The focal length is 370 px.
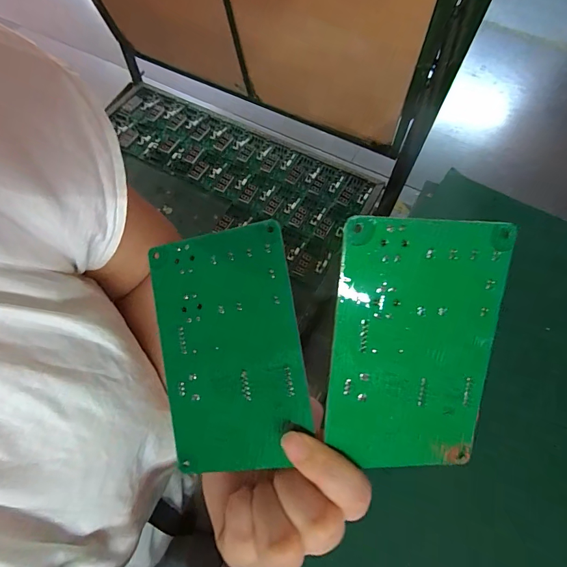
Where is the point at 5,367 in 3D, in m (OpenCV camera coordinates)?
(-0.132, 0.040, 0.176)

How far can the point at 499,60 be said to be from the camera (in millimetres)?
1888

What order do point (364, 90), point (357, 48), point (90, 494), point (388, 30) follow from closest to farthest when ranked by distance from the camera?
point (90, 494) → point (388, 30) → point (357, 48) → point (364, 90)

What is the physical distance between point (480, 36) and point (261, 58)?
180.6cm

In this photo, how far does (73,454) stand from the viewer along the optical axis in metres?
0.204

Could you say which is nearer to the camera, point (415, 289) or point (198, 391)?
point (415, 289)

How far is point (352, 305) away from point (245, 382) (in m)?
0.069

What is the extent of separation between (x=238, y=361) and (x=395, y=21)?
26.32 inches

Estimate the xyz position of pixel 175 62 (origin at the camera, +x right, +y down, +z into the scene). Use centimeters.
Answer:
(-29.6, -60.5, 101.1)

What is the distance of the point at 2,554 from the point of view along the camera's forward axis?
0.181 m

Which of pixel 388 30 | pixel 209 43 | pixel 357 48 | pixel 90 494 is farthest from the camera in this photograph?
pixel 209 43

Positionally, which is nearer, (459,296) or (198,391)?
(459,296)

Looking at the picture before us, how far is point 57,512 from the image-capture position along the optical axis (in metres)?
0.211

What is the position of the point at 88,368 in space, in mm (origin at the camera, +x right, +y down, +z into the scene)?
(-112, 49, 213)

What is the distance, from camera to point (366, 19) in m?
0.639

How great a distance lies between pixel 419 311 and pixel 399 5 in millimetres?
627

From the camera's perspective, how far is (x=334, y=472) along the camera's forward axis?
0.557ft

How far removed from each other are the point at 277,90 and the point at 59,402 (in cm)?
89.2

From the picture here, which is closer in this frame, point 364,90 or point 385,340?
point 385,340

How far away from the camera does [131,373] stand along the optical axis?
24.1 cm

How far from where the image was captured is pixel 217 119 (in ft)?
3.694

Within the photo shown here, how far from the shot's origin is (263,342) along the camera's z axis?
0.186 metres
